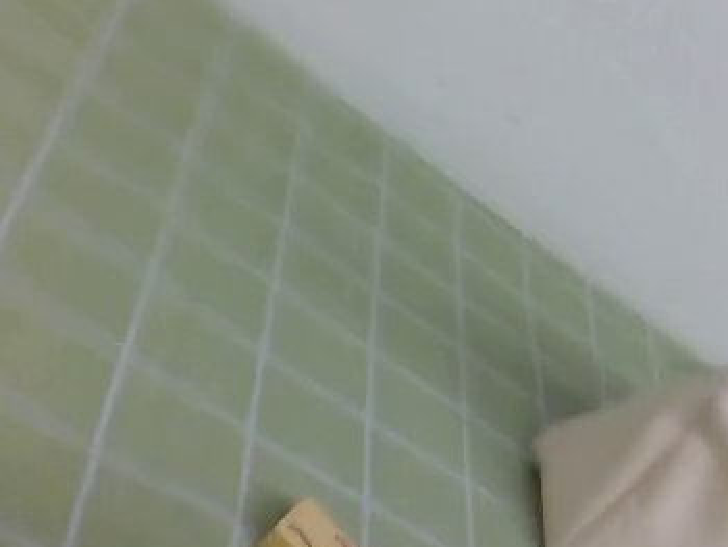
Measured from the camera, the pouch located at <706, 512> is 17.8 inches away.
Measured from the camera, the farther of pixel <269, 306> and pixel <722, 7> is pixel <722, 7>.
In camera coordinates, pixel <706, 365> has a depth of 28.3 inches.
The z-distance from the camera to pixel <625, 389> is 25.3 inches.
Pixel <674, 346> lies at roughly 28.4 inches from the camera.
